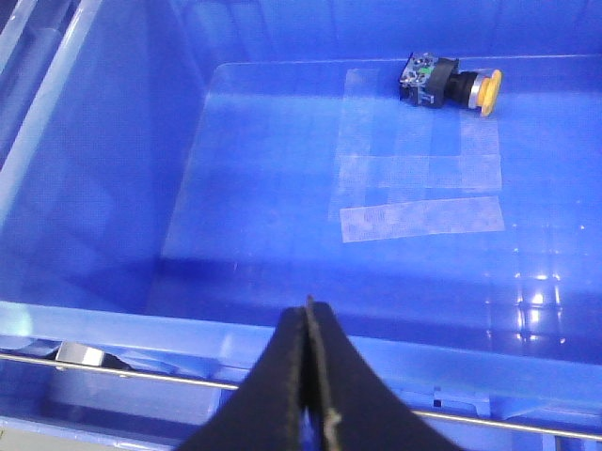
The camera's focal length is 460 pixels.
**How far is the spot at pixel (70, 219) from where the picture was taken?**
28.7 centimeters

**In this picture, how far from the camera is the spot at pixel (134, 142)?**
35.1 centimeters

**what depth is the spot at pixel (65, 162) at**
28.2 centimeters

